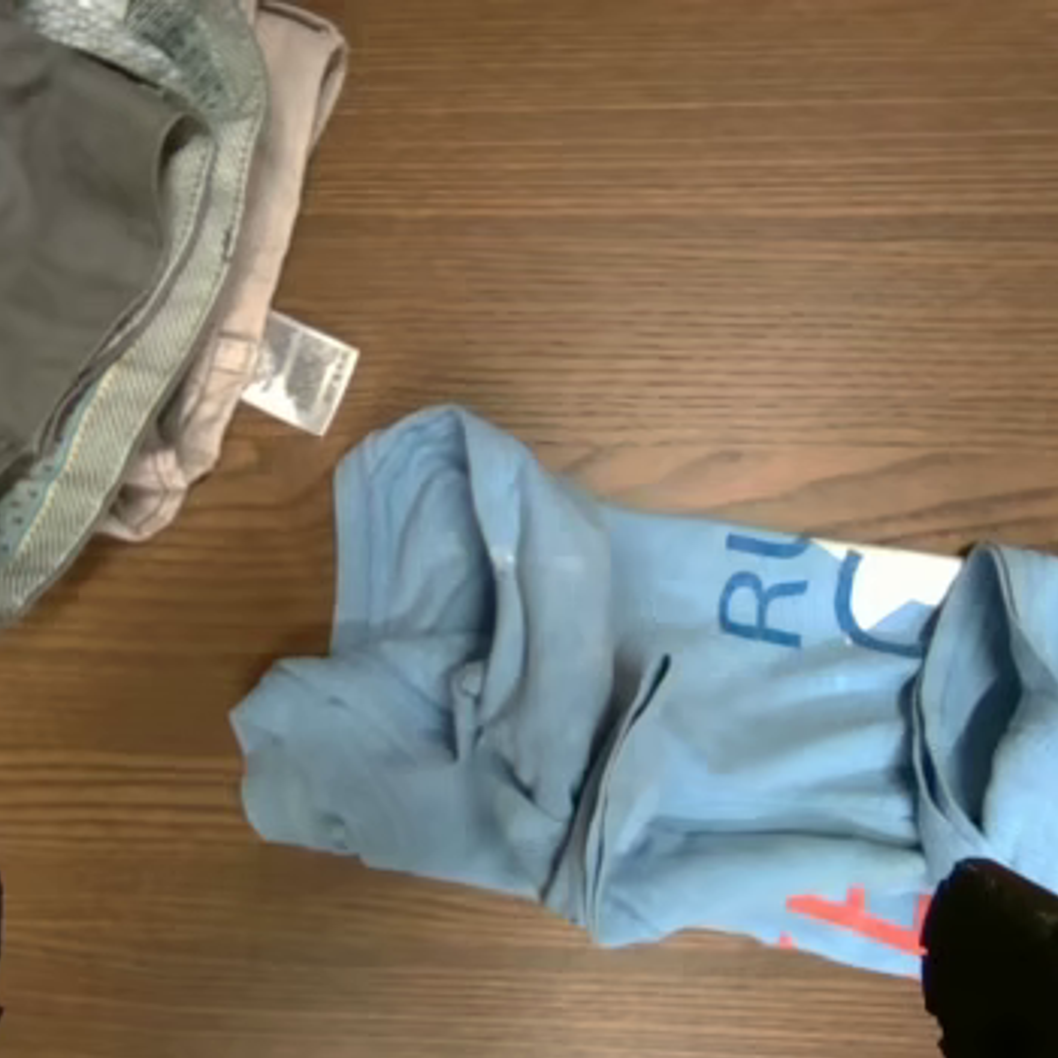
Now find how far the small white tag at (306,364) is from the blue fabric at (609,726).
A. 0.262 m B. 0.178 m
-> B.
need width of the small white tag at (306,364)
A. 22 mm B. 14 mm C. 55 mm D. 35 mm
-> D.
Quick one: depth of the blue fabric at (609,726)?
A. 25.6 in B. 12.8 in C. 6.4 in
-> B.
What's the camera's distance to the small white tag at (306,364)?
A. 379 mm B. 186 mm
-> A.
